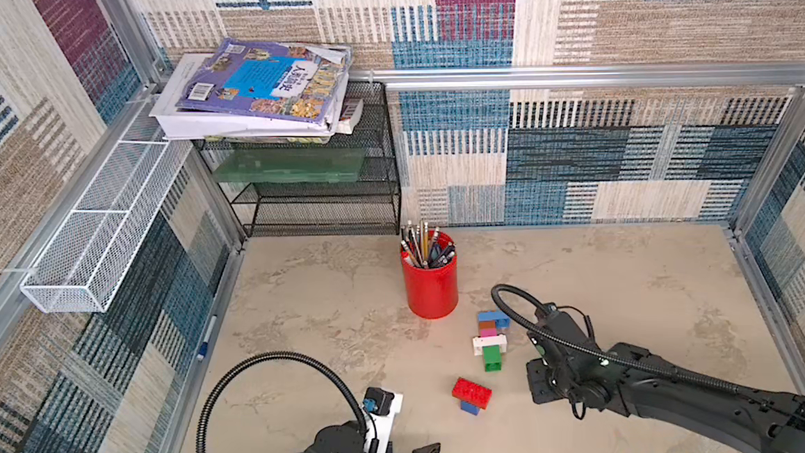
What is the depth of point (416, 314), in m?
1.077
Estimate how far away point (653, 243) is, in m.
1.220
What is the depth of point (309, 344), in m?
1.052
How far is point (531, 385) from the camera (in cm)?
80.5
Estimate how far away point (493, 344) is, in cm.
100.9
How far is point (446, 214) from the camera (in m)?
1.240
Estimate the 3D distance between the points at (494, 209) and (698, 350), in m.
0.535
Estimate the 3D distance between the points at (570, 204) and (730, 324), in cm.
43.0
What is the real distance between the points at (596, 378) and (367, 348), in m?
0.533
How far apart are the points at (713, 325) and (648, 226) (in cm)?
29.9
